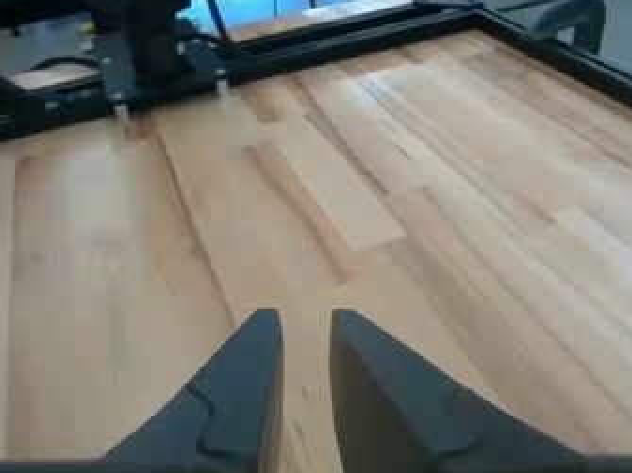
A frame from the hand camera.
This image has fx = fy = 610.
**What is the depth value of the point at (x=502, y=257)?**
That's 0.409m.

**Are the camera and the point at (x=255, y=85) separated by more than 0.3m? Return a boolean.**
true

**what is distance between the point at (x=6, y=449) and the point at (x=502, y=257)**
roughly 0.316m

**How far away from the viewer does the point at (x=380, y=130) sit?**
The camera is 0.549m from the point at (x=380, y=130).

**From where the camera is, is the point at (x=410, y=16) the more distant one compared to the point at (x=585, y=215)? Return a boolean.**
true

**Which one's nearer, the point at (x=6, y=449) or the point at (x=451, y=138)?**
That's the point at (x=6, y=449).

